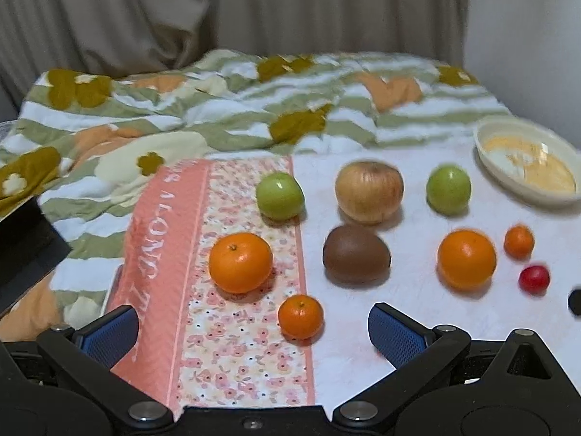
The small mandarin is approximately 3.6 cm in width.
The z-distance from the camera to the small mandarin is 27.6 cm.
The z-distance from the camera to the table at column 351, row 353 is 27.3 cm.
